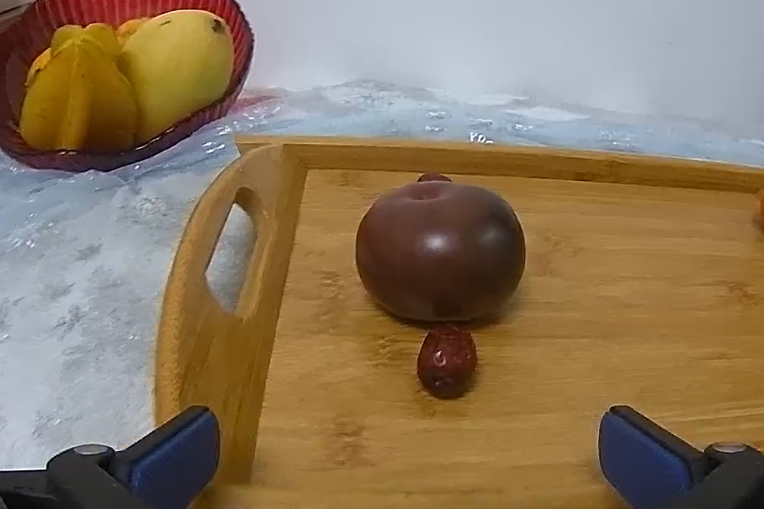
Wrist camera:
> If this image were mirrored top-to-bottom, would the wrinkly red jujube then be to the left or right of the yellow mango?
right
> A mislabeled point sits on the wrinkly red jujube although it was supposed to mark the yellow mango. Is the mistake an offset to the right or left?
right
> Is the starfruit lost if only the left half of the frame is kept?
no
